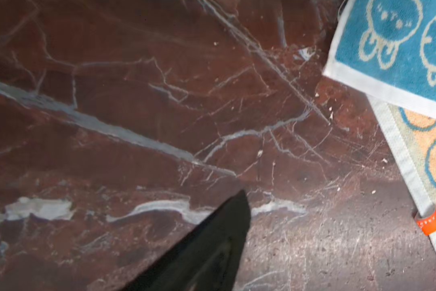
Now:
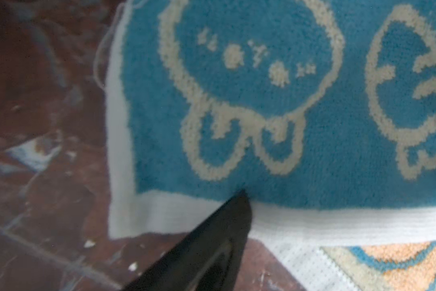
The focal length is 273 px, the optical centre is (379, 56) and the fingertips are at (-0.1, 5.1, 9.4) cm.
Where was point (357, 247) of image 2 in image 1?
[404, 112]
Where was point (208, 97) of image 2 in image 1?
[373, 27]
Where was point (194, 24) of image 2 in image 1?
[378, 1]
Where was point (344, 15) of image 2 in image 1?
[425, 9]
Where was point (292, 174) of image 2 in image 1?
[388, 70]
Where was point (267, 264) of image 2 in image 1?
[368, 111]
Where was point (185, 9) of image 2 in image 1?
out of view
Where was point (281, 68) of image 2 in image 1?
[400, 21]
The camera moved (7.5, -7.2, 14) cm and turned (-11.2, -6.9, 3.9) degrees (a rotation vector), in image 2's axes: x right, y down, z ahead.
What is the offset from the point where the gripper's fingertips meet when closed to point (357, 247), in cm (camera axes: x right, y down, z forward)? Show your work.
In image 1: (404, 112)
Lens distortion: small
Corrected for the turn = (404, 112) rotated by (11.2, 6.9, -3.9) degrees = (439, 55)
Disparity in y = 55 - 247 = -192 px
Pixels from centre = 55 - 56 = -1 px
Depth = (focal length * move down - pixels from centre * move ahead) / disparity = (273 * (-7.2) - (-1) * 14) / (-192) = (-1965.6 - (-14)) / (-192) = -1951.6 / (-192) = 10.2 cm
Right of the camera: about -0.8 cm
Down from the camera: about 6.6 cm
From the fingertips = (right, down, depth) - fingertips = (-0.8, 6.6, 10.2) - (-0.1, 5.1, 9.4) = (-0.7, 1.5, 0.8) cm
If I closed now, would that point be between the fingertips? maybe
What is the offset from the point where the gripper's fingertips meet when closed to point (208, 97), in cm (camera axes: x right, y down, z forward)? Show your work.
In image 1: (373, 27)
Lens distortion: small
Corrected for the turn = (373, 27) rotated by (11.2, 6.9, -3.9) degrees = (403, -30)
Disparity in x = 403 - 208 = 195 px
Pixels from centre = 403 - 379 = 24 px
Depth = (focal length * move right - pixels from centre * move ahead) / disparity = (273 * 7.5 - 24 * 14) / 195 = (2047.5 - 336) / 195 = 1711.5 / 195 = 8.8 cm
Right of the camera = (x - centre x) * depth / focal length = (208 - 379) * 8.8 / 273 = -5.5 cm
Down from the camera = (y - centre y) * depth / focal length = (97 - 56) * 8.8 / 273 = 1.3 cm
From the fingertips = (right, down, depth) - fingertips = (-5.5, 1.3, 8.8) - (-0.1, 5.1, 9.4) = (-5.4, -3.8, -0.6) cm
If I closed now, would that point be between the fingertips? no
